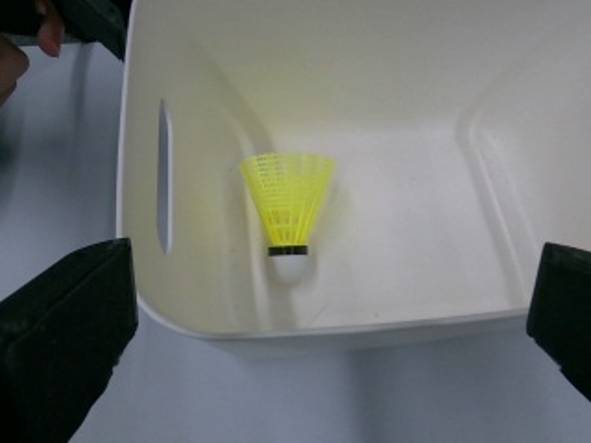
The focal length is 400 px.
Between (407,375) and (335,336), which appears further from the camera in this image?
(407,375)

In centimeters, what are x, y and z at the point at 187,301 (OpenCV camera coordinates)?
(-5.3, 4.0, 19.7)

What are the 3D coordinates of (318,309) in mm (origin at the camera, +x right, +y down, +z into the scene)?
(15, 59, 271)

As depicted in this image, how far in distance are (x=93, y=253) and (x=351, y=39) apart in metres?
0.228

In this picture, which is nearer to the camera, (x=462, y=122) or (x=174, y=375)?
(x=174, y=375)

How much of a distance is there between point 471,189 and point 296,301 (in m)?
0.161

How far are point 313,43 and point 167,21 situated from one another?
0.092m

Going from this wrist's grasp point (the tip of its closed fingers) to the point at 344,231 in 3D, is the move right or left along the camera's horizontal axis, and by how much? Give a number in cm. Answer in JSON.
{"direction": "right", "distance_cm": 2.8}

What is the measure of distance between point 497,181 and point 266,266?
0.622ft

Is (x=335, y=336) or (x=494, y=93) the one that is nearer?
(x=335, y=336)

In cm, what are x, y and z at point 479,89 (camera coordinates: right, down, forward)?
(13.9, -10.0, 30.3)

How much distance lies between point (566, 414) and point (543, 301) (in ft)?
0.766

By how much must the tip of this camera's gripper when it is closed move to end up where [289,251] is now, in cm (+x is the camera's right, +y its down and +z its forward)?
(-1.2, 1.3, 14.5)

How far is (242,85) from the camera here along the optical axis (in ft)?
0.884

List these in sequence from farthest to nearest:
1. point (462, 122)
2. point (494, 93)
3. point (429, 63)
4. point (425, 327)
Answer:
point (462, 122)
point (494, 93)
point (429, 63)
point (425, 327)

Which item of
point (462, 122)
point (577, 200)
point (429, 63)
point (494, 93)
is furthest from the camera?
point (462, 122)

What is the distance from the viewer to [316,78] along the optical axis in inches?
10.90

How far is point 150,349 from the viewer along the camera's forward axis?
0.259m

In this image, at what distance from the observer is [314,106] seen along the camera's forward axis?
0.299 m

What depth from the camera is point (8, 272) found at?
0.900ft

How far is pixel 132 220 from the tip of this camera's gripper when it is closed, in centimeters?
7.2

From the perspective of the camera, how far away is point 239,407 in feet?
0.813

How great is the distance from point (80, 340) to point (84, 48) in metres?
0.365

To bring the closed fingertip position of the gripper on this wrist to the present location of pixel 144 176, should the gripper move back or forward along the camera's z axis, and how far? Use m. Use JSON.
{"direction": "forward", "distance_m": 0.047}

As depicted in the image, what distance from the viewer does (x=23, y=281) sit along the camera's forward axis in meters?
0.272

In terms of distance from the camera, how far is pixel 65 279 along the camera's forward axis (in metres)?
0.068

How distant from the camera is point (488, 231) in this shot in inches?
11.66
